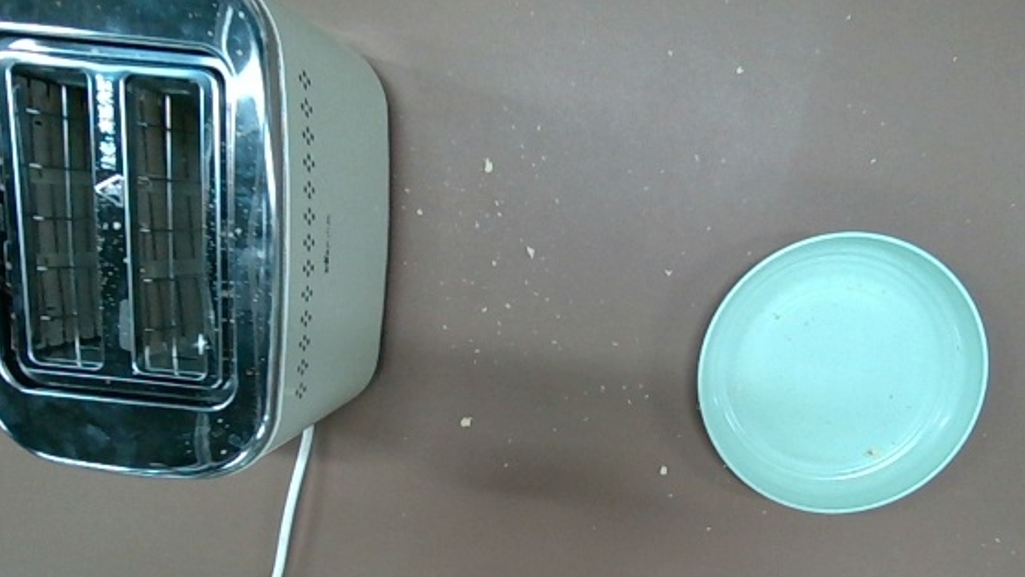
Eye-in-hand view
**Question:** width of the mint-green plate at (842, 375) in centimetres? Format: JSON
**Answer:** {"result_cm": 20}

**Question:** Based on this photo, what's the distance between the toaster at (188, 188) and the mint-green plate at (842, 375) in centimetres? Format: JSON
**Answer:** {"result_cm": 43}

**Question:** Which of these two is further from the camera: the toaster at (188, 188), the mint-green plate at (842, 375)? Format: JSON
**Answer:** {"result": "mint-green plate"}

